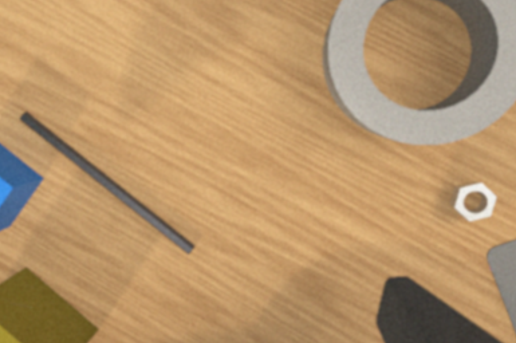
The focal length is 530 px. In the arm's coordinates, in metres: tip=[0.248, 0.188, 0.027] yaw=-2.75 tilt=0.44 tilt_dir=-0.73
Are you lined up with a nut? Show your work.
Nut: pixel (481, 208)
Spot straight below the gripper: (193, 264)
Gap right in the picture ≈ 0.083 m
Gap up in the picture ≈ 0.022 m
Picture right, in the arm's axes = (cos(yaw), sin(yaw)) = (cos(-2.75), sin(-2.75)) = (-0.924, -0.382)
Picture up, in the arm's axes = (-sin(yaw), cos(yaw)) = (0.382, -0.924)
Move = gap right × picture right + gap up × picture up = 0.083 × (-0.924, -0.382) + 0.022 × (0.382, -0.924) = (-0.068, -0.052) m
Target = tip + move = (0.248, 0.188) + (-0.068, -0.052) = (0.180, 0.136) m
Distance to move = √((-0.068)² + (-0.052)²) = 0.086 m
Lined up (within 0.02 m)? 0.086 ≥ 0.02, so no
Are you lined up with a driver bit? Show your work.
Driver bit: pixel (107, 182)
Spot straight below the gripper: (193, 264)
Gap right in the picture ≈ -0.027 m
Gap up in the picture ≈ 0.026 m
Picture right, in the arm's axes = (cos(yaw), sin(yaw)) = (cos(-2.75), sin(-2.75)) = (-0.924, -0.382)
Picture up, in the arm's axes = (-sin(yaw), cos(yaw)) = (0.382, -0.924)
Move = gap right × picture right + gap up × picture up = -0.027 × (-0.924, -0.382) + 0.026 × (0.382, -0.924) = (0.035, -0.014) m
Target = tip + move = (0.248, 0.188) + (0.035, -0.014) = (0.283, 0.174) m
Distance to move = √(0.035² + (-0.014)²) = 0.038 m
Lined up (within 0.02 m)? 0.038 ≥ 0.02, so no
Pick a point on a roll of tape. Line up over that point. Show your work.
Roll of tape: pixel (485, 23)
Spot straight below the gripper: (193, 264)
Gap right in the picture ≈ 0.077 m
Gap up in the picture ≈ 0.071 m
Picture right, in the arm's axes = (cos(yaw), sin(yaw)) = (cos(-2.75), sin(-2.75)) = (-0.924, -0.382)
Picture up, in the arm's axes = (-sin(yaw), cos(yaw)) = (0.382, -0.924)
Move = gap right × picture right + gap up × picture up = 0.077 × (-0.924, -0.382) + 0.071 × (0.382, -0.924) = (-0.044, -0.095) m
Target = tip + move = (0.248, 0.188) + (-0.044, -0.095) = (0.204, 0.093) m
Distance to move = √((-0.044)² + (-0.095)²) = 0.105 m
Lined up before the move (within 0.02 m)? 0.105 ≥ 0.02, so no
